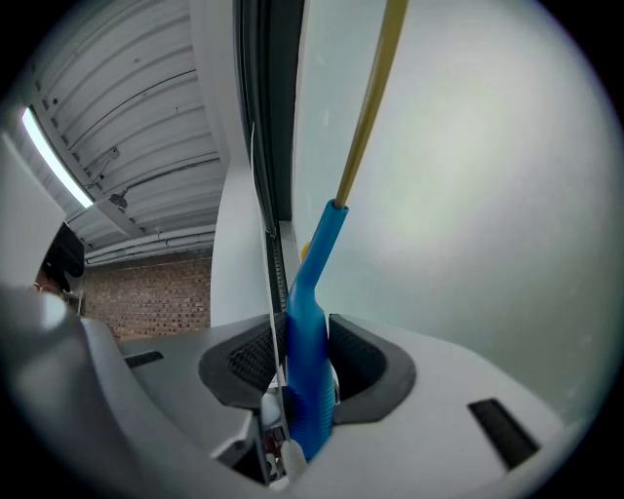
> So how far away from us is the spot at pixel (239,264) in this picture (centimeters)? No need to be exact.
The depth is 54 centimeters.
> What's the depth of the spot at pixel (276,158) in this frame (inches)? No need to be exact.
The spot at pixel (276,158) sits about 13 inches away.
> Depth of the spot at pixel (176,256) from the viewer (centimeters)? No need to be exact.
156 centimeters from the camera.
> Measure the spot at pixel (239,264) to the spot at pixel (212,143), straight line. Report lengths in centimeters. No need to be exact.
It's about 118 centimeters.
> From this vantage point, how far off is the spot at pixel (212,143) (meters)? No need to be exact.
Estimated at 0.97 meters.
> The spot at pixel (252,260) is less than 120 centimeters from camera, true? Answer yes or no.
yes
